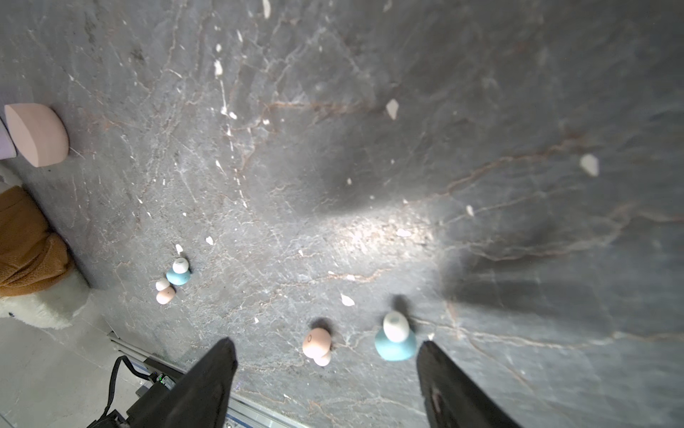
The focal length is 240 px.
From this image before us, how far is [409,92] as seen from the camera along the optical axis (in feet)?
0.27

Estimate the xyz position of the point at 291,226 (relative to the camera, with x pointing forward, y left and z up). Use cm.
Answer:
(13.5, 2.0, -0.6)

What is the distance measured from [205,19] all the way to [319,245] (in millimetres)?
113

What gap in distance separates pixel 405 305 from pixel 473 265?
0.128ft

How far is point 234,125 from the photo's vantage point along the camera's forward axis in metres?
0.12

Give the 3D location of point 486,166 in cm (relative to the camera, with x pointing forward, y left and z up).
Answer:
(8.1, -5.4, 1.5)

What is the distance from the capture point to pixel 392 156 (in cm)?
9.4

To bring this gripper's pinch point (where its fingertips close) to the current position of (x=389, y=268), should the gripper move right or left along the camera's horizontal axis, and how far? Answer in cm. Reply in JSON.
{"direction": "right", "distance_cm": 3.1}

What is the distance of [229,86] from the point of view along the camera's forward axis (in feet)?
0.38

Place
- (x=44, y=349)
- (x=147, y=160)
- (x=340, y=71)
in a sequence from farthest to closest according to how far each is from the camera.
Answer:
(x=44, y=349) → (x=147, y=160) → (x=340, y=71)

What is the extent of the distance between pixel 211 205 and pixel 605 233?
0.19 metres

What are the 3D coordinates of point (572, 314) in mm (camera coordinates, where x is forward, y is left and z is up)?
(86, -89, -33)

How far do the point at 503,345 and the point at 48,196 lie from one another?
0.53 metres

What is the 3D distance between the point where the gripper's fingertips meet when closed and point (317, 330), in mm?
63

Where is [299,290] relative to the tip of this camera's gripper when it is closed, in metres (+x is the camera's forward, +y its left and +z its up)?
(0.061, 0.017, 0.005)

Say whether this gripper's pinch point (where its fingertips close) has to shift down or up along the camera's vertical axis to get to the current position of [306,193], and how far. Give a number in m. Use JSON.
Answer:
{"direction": "up", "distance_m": 0.061}

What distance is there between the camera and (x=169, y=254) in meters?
0.22

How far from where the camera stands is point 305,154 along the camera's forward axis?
112 millimetres

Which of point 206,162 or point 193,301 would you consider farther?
point 193,301

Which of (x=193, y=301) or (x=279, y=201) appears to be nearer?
(x=279, y=201)

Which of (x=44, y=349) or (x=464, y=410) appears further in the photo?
(x=44, y=349)

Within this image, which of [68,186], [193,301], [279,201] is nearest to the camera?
[279,201]

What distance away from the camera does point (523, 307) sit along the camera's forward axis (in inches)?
3.68

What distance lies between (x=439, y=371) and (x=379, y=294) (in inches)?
1.93

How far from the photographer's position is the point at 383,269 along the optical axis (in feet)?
0.39

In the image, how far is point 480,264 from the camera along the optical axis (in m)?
0.10

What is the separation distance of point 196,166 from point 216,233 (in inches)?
1.84
